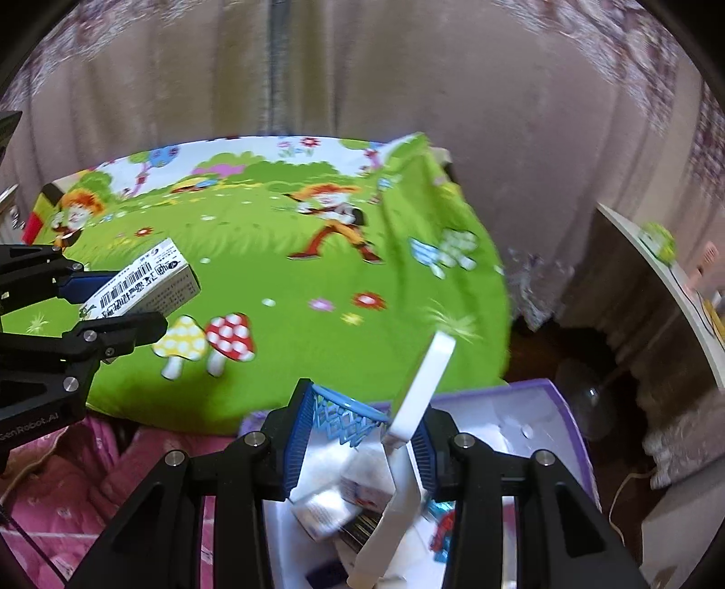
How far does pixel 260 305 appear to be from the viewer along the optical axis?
0.933ft

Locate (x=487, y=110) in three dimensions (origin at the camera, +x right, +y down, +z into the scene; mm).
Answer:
(308, -478, 480)

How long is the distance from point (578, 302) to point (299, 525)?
1.331 m

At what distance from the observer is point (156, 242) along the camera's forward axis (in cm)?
34.7

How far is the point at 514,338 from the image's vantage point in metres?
1.104

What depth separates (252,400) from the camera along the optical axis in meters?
0.216

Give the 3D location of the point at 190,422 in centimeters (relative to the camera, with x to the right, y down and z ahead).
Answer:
(-15.6, 10.3, 21.3)

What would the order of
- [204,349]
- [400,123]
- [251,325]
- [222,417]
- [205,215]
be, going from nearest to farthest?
1. [222,417]
2. [204,349]
3. [251,325]
4. [205,215]
5. [400,123]

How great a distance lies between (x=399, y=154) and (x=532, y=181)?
1.302 feet

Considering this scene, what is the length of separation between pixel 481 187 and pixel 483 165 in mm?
63

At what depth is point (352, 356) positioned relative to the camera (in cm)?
25.2

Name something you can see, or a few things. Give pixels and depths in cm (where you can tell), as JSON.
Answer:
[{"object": "toy basketball hoop", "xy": [415, 407]}, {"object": "pink blanket", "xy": [91, 475]}, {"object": "open purple-edged white box", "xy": [535, 416], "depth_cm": 26.4}, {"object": "curtain", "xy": [362, 68]}]

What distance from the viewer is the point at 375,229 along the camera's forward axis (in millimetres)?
411

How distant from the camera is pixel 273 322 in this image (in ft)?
0.889

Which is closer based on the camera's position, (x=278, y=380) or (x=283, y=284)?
(x=278, y=380)

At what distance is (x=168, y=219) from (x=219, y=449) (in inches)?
15.69

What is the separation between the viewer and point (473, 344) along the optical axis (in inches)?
10.88

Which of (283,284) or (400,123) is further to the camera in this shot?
(400,123)
